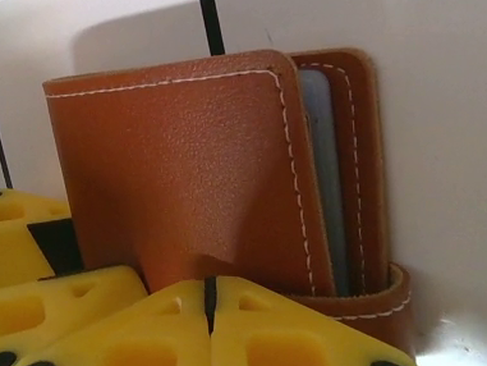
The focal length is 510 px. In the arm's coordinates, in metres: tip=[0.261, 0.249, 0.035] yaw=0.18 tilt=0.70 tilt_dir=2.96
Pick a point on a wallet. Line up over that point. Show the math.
Wallet: pixel (188, 158)
Spot straight below the gripper: (280, 255)
Offset right in the picture: about -0.008 m
Offset up in the picture: about 0.026 m
Picture right, in the arm's axes = (cos(yaw), sin(yaw)) = (cos(0.18), sin(0.18)) = (0.984, 0.179)
Picture up, in the arm's axes = (-sin(yaw), cos(yaw)) = (-0.179, 0.984)
Move = offset right * picture right + offset up * picture up = -0.008 * (0.984, 0.179) + 0.026 * (-0.179, 0.984) = (-0.013, 0.024) m
Target = tip + move = (0.261, 0.249) + (-0.013, 0.024) = (0.248, 0.273) m
Distance to move = sqrt((-0.013)^2 + 0.024^2) = 0.027 m
Lined up before moving (within 0.02 m)? 0.027 >= 0.02, so no
